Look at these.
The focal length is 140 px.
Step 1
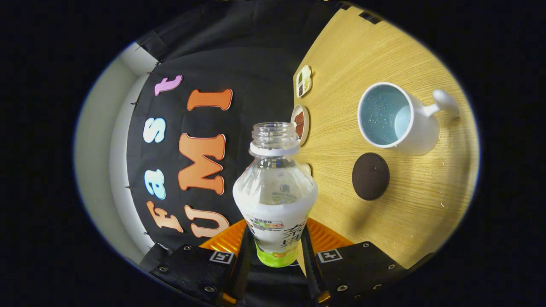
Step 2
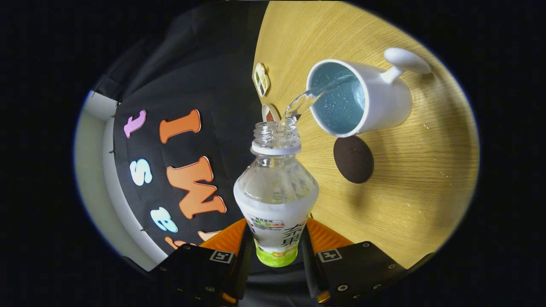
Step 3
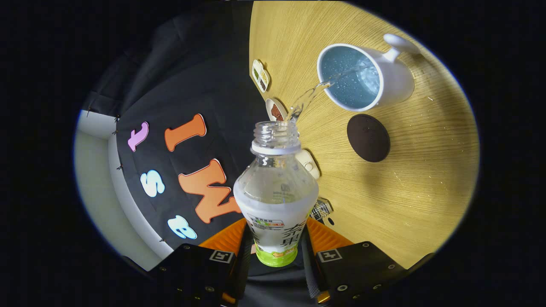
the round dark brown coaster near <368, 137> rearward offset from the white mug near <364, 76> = 3.6 inches
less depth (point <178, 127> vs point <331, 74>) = point <331, 74>
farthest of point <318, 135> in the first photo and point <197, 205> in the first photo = point <197, 205> in the first photo
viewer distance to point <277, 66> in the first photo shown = 30.5 inches
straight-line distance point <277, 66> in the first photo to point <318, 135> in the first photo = 29.5 inches
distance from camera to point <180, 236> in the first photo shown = 26.7 inches
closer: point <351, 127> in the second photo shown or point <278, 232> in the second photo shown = point <278, 232> in the second photo shown
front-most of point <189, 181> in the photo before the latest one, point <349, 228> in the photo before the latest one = point <349, 228> in the photo before the latest one
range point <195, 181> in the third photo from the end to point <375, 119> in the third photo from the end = 32.9 inches
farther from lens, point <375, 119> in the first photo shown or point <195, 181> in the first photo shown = point <195, 181> in the first photo shown
